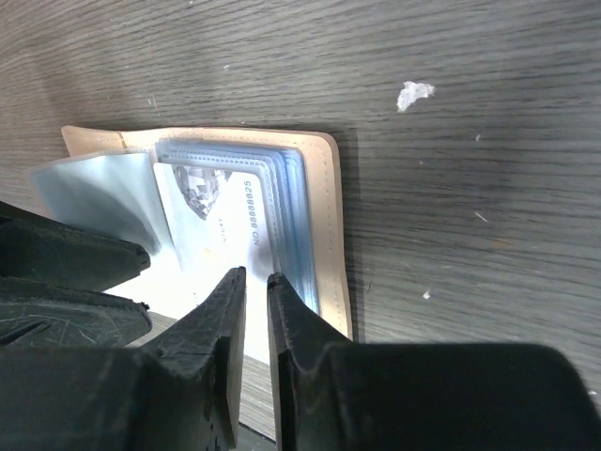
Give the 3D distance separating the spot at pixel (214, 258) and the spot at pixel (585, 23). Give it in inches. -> About 5.2 inches.
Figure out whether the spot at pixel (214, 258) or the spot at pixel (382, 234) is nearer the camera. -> The spot at pixel (382, 234).
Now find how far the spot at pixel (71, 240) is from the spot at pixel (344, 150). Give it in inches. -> About 5.0 inches.
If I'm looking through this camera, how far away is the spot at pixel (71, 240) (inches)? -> About 6.8 inches.
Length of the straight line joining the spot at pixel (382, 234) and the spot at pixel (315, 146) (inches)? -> About 1.4 inches.
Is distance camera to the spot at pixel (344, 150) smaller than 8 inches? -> Yes.
